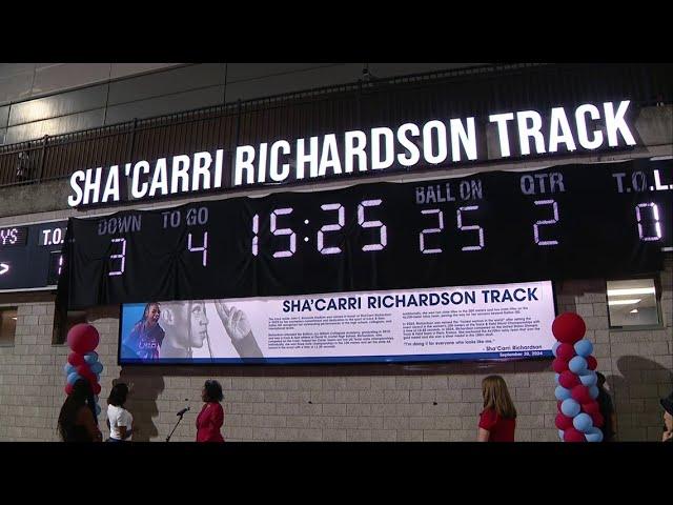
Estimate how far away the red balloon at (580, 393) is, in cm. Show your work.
Edge pixels: (571, 397), (592, 397)
Actual size ≈ 24.2 cm
Size in pixels = 592 - 571 = 21 px
Focal length ≈ 500 px
Depth = focal length · actual size / size in pixels = 500 · 24.2 / 21 = 576.2 cm
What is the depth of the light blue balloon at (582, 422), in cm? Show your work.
Edge pixels: (582, 412), (582, 432)
Actual size ≈ 23.1 cm
Size in pixels = 432 - 412 = 20 px
Depth = focal length · actual size / size in pixels = 500 · 23.1 / 20 = 577.5 cm
